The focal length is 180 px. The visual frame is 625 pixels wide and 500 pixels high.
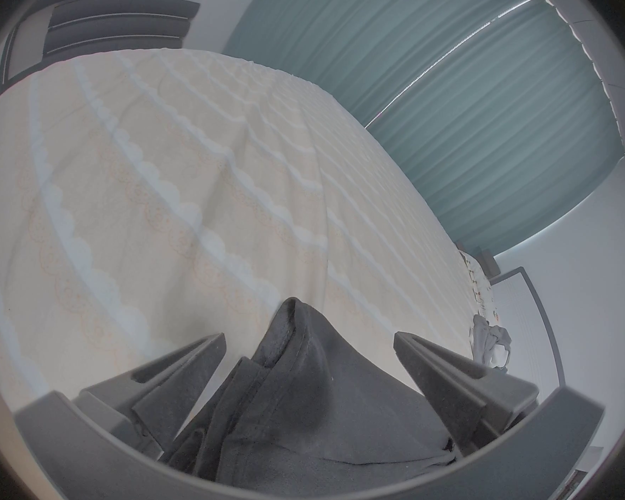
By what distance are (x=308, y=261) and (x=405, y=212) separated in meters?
0.463

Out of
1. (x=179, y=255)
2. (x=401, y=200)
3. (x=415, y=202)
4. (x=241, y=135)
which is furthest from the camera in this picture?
(x=415, y=202)

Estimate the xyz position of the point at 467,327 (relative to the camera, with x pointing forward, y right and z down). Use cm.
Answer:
(51.7, 56.4, 28.2)

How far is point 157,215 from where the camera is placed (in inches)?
4.10

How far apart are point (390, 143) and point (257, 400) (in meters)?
1.586

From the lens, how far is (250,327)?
0.392 ft

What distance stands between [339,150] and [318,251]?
328 mm

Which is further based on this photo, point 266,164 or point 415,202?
point 415,202

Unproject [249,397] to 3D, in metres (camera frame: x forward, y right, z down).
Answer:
(0.090, -0.038, 0.091)

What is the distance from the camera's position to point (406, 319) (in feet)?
0.835

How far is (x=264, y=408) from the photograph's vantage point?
89 millimetres

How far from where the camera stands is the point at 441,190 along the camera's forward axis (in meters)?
1.267

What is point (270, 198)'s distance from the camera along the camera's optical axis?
7.31 inches

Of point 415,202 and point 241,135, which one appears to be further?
point 415,202

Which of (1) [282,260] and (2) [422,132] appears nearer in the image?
(1) [282,260]

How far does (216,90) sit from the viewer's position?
0.733 feet

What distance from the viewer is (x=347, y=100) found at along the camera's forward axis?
1.150 m

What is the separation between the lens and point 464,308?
0.586 meters

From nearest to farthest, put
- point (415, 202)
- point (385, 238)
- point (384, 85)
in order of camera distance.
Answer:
point (385, 238) < point (415, 202) < point (384, 85)

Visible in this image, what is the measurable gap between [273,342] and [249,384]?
3.3 cm

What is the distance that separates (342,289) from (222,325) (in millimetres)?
127

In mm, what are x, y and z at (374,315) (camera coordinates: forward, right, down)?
(210, 75, 79)

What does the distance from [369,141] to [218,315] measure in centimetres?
91.3
